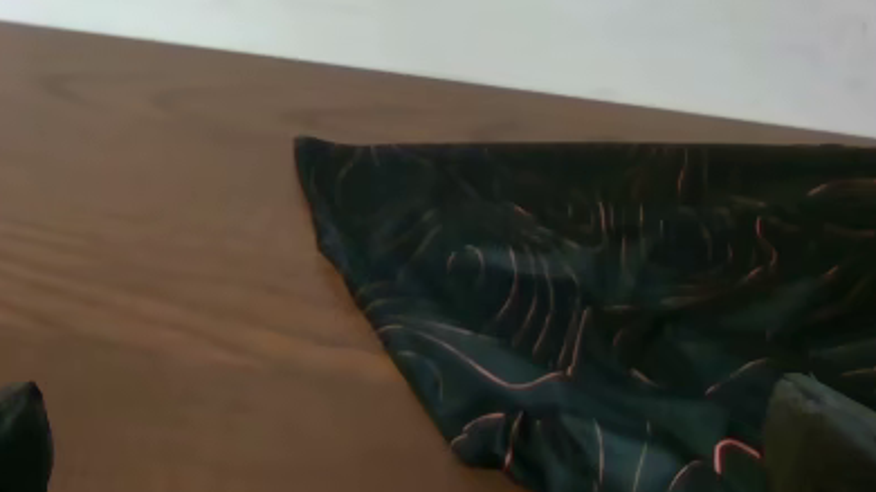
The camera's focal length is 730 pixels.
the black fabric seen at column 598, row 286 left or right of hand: right
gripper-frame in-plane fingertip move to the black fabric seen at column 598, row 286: right: 10.2 cm and down: 14.0 cm
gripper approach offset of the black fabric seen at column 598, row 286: 25.0 cm
